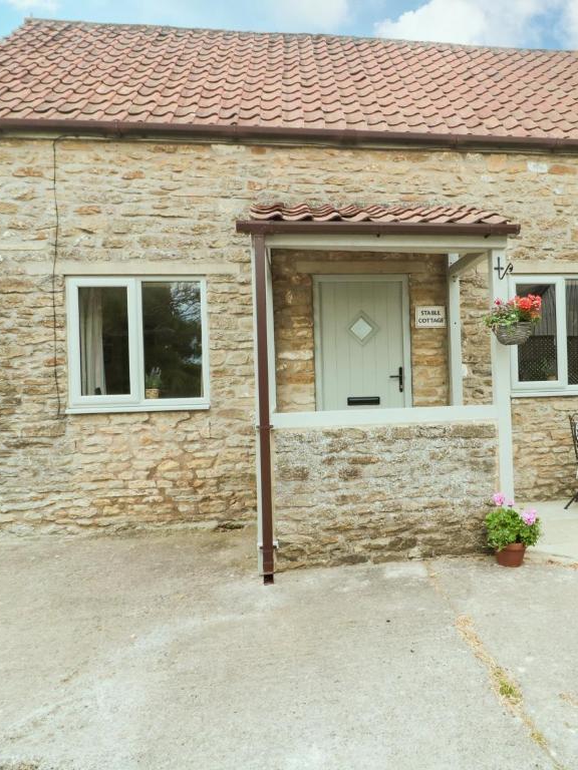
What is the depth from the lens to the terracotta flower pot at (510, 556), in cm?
446.9
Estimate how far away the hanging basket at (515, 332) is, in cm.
459.8
